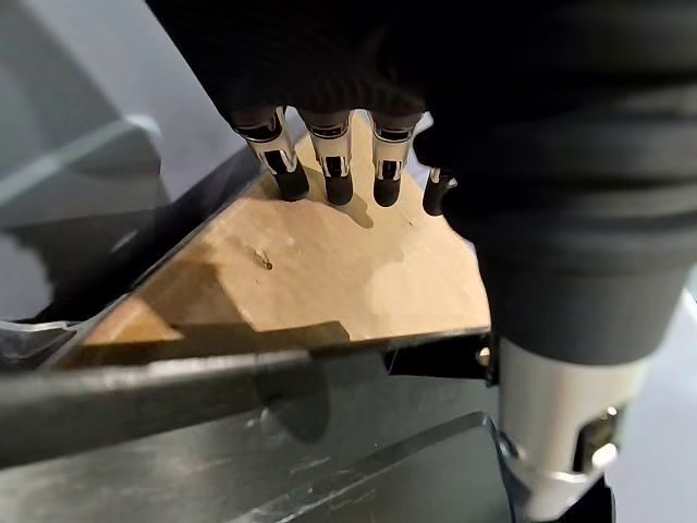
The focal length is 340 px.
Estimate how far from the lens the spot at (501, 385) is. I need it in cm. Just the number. 7.9
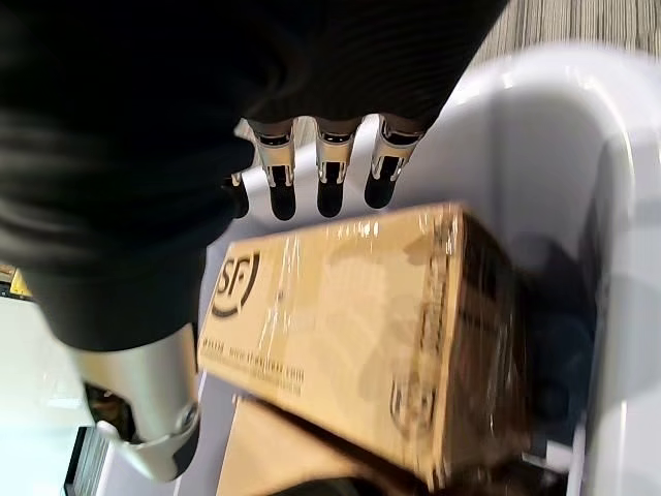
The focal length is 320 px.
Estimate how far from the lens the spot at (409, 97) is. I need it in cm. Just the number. 7.8
